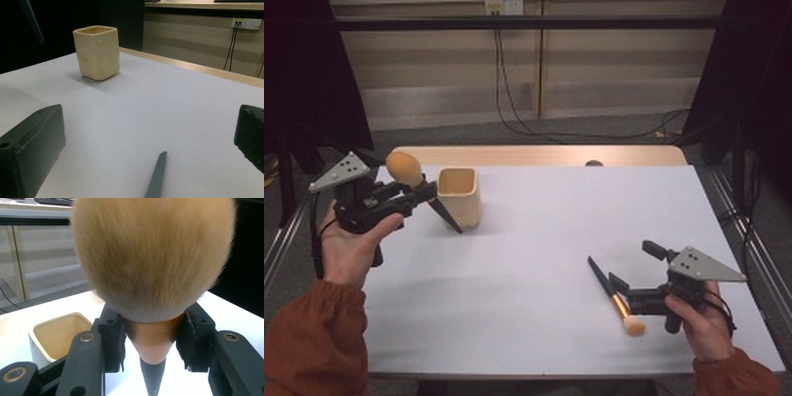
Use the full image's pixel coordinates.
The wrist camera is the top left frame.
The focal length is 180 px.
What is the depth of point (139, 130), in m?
0.271
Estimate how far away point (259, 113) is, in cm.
7.6
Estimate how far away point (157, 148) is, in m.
0.239
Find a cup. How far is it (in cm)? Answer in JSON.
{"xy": [96, 52], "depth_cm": 38.2}
